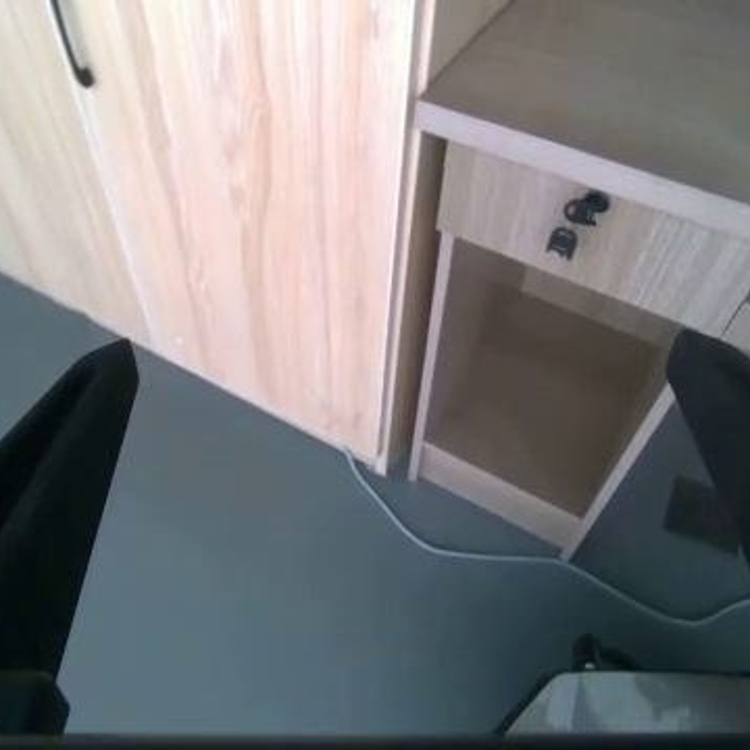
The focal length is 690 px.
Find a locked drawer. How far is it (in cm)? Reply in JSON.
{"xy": [630, 251], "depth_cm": 62.8}
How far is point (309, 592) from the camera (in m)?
1.04
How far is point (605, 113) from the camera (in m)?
0.61
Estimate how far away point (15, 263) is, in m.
1.23
